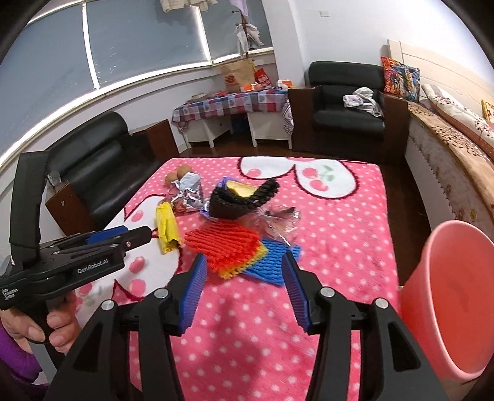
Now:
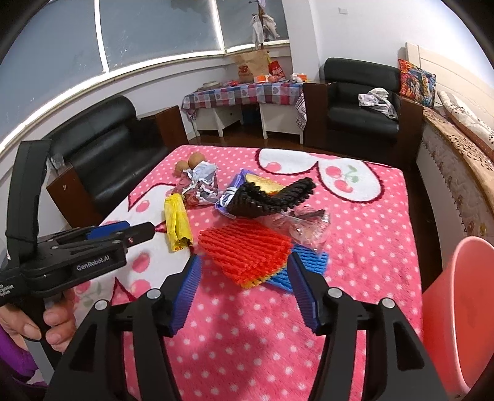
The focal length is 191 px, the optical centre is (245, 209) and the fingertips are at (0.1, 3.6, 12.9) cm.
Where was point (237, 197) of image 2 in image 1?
[212, 200]
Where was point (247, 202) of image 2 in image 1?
[219, 203]
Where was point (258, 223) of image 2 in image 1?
[236, 223]
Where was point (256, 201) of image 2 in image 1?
[226, 202]
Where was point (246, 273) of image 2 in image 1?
[221, 263]
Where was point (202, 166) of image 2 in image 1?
[188, 176]
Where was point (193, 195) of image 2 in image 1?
[180, 203]
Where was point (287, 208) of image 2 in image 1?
[256, 207]
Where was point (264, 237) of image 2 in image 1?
[236, 233]
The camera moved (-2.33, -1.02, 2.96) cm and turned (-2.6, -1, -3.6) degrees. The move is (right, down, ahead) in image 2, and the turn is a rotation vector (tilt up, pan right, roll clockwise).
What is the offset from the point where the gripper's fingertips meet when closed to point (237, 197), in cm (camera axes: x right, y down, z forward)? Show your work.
Same point in image 1: (212, 200)
Lens distortion: small
With the camera's turn undone = (212, 200) rotated by (2.6, 1, 3.6) degrees = (216, 189)
Disparity in x = 216 - 237 = -21 px
Pixels from centre = 216 - 245 = -29 px
Depth = (focal length × move right - pixels from centre × move ahead) / disparity = (191 × (-2.33) - (-29) × 2.96) / (-21) = (-445.03 - (-85.84)) / (-21) = -359.19 / (-21) = 17.1 cm
Right of the camera = (x - centre x) × depth / focal length = (237 - 245) × 17.1 / 191 = -0.7 cm
Down from the camera = (y - centre y) × depth / focal length = (197 - 209) × 17.1 / 191 = -1.1 cm
From the fingertips = (right, down, depth) - fingertips = (-0.7, -1.1, 17.1) - (0.1, 3.6, 12.9) = (-0.8, -4.7, 4.2) cm
Between the fingers? no
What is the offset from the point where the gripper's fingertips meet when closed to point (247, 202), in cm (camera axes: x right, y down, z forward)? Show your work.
Same point in image 1: (219, 203)
Lens distortion: small
With the camera's turn undone = (219, 203) rotated by (2.6, 1, 3.6) degrees = (223, 193)
Disparity in x = 223 - 247 = -24 px
Pixels from centre = 223 - 245 = -22 px
Depth = (focal length × move right - pixels from centre × move ahead) / disparity = (191 × (-2.33) - (-22) × 2.96) / (-24) = (-445.03 - (-65.12)) / (-24) = -379.91 / (-24) = 15.8 cm
Right of the camera = (x - centre x) × depth / focal length = (247 - 245) × 15.8 / 191 = 0.2 cm
Down from the camera = (y - centre y) × depth / focal length = (202 - 209) × 15.8 / 191 = -0.6 cm
From the fingertips = (right, down, depth) - fingertips = (0.2, -0.6, 15.8) - (0.1, 3.6, 12.9) = (0.1, -4.2, 2.9) cm
Between the fingers? no
